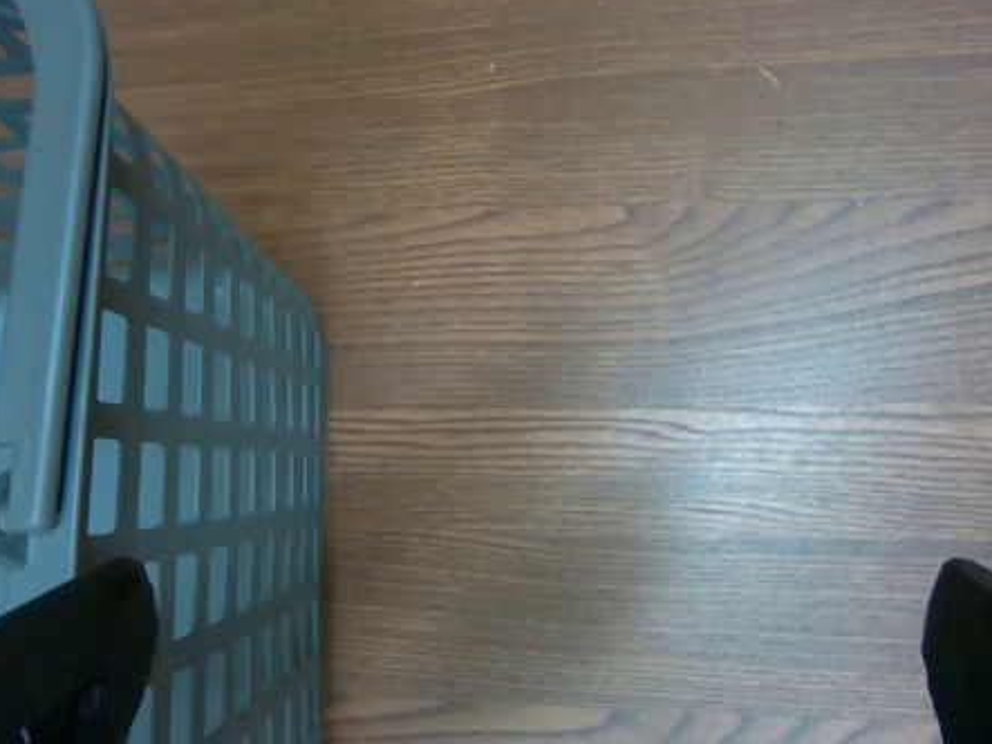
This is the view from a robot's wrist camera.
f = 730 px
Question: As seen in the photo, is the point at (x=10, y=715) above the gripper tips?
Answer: no

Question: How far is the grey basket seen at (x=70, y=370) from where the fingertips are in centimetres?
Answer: about 12.3 cm

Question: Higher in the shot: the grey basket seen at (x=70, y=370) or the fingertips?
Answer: the grey basket seen at (x=70, y=370)

